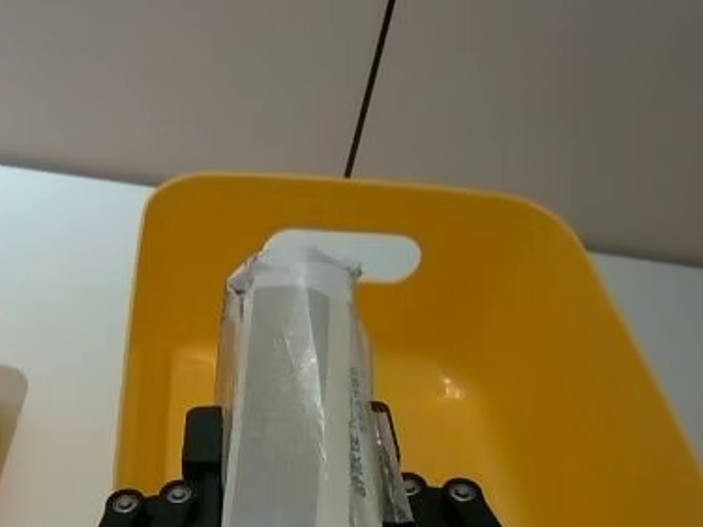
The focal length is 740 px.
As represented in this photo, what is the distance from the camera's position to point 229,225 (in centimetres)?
35.5

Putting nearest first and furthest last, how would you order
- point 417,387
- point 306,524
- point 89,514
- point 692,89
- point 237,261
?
point 306,524
point 89,514
point 237,261
point 417,387
point 692,89

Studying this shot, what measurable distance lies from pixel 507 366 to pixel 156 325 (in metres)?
0.185

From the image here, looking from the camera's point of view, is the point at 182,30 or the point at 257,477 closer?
the point at 257,477

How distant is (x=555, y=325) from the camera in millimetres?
364

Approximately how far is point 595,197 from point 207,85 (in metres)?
0.284

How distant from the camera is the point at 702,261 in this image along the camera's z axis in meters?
0.608

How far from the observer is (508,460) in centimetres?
38.9

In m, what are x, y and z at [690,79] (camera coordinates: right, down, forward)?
(0.205, -0.111, 0.486)

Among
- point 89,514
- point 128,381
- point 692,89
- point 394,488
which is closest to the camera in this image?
point 394,488

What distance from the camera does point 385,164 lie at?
1.714ft

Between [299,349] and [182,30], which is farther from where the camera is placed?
[182,30]

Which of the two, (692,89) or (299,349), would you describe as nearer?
(299,349)

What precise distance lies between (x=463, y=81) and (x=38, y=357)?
30.5 cm

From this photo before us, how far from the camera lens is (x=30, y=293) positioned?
1.344 feet

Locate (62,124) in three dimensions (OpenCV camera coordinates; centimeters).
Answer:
(-19.4, -9.4, 48.4)

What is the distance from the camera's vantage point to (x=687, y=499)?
277 millimetres

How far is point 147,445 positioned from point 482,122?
0.999 ft

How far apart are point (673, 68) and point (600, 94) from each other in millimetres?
42

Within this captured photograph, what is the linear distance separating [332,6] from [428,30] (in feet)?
0.193

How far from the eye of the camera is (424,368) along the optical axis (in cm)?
43.1

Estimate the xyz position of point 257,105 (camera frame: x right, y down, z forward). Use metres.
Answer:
(-0.062, -0.102, 0.484)

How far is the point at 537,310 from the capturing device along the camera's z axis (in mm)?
378
